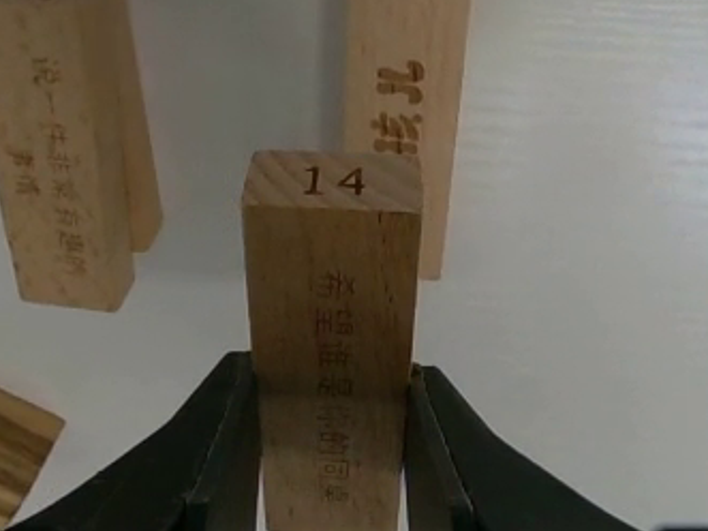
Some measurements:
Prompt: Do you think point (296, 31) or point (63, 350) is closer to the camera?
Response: point (296, 31)

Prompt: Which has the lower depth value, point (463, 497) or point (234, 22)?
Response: point (463, 497)

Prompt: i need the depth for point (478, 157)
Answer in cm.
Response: 19.7 cm

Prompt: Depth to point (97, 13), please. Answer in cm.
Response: 16.7 cm

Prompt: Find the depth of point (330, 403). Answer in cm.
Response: 13.2 cm

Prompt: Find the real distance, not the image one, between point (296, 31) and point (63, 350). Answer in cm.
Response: 12.5 cm

